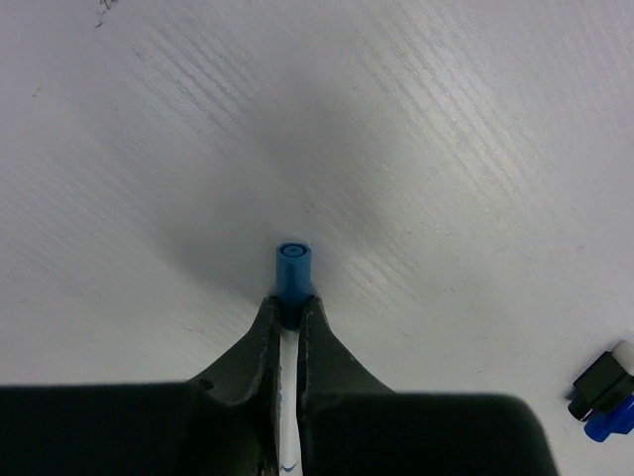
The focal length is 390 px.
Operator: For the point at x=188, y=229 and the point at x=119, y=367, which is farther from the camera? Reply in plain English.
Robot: My answer is the point at x=119, y=367.
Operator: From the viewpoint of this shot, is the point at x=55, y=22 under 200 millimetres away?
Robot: Yes
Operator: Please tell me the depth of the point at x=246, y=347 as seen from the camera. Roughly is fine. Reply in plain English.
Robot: Looks like 97 millimetres.
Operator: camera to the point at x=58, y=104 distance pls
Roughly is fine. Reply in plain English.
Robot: About 112 millimetres from the camera.
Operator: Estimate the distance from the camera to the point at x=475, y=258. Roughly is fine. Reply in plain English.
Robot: Approximately 139 millimetres.
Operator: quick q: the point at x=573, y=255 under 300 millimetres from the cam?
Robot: Yes
